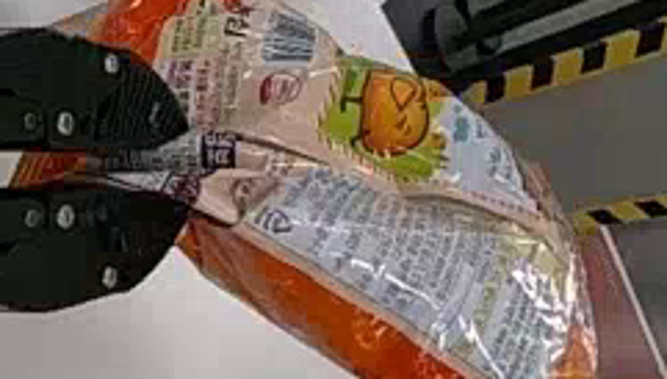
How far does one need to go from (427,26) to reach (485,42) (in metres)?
0.419

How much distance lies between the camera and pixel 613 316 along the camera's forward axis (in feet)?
10.233

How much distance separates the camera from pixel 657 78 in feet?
6.434

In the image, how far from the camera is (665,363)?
3.748 m

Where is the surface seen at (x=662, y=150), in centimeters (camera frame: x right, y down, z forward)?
(117.1, -13.8, 205.6)

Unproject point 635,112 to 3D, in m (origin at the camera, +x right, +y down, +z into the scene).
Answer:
(1.064, -0.274, 2.041)

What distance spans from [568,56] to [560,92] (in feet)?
0.500

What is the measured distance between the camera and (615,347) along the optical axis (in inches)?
119.77

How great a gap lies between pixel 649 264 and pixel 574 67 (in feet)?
8.083

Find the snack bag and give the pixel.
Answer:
(399, 253)

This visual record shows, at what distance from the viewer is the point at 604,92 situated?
6.789ft

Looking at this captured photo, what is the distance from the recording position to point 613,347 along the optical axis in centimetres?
301.5

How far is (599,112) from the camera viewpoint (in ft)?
6.913

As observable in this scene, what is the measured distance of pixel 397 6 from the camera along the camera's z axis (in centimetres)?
204.8
